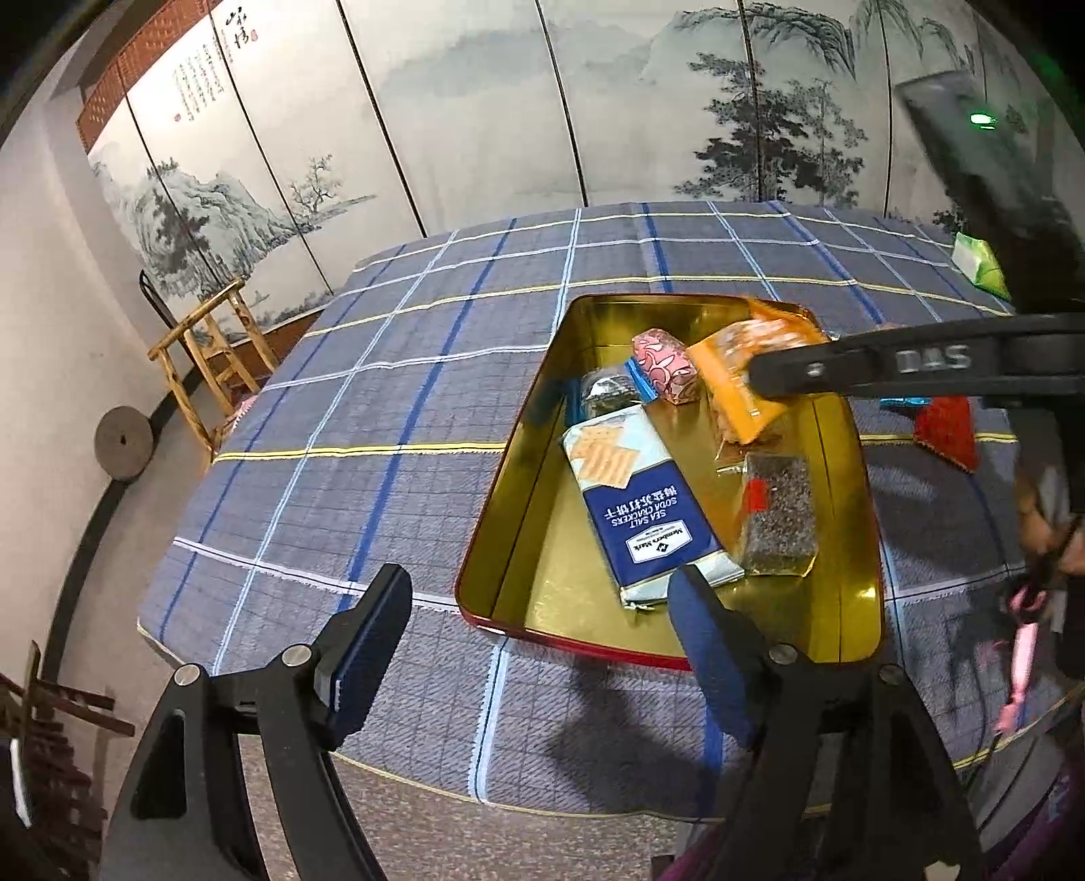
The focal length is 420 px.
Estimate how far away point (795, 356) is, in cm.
13.1
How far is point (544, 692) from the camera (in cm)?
17.3
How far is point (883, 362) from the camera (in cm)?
8.1
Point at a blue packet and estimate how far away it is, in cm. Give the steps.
Pixel: (649, 521)
Endpoints: (593, 525), (690, 489)
Span in pixels = sqrt((690 - 593)^2 + (525 - 489)^2) = 103 px
True span: about 5.3 cm
Distance from the camera = focal length * true span / span in pixels = 420 * 5.3 / 103 = 21.6 cm
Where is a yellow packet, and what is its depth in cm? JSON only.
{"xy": [721, 356], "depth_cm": 17.0}
